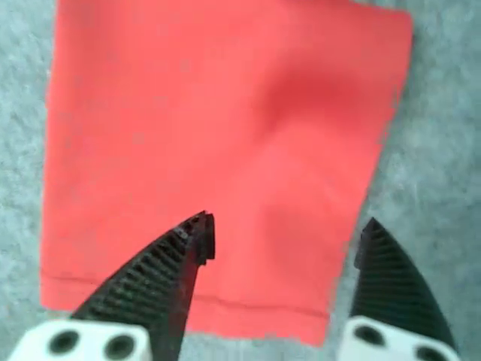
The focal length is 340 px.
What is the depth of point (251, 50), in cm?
15.6
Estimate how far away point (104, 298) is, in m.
0.088
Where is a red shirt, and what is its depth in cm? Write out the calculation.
Location: (218, 135)
Opposite edges: (47, 145), (371, 176)
Size in pixels = sqrt((371 - 47)**2 + (176 - 145)**2) = 325 px
Physical size ~ 17.1 cm
Distance = focal length * physical size / size in pixels = 340 * 17.1 / 325 = 17.9 cm
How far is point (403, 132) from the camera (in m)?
0.166
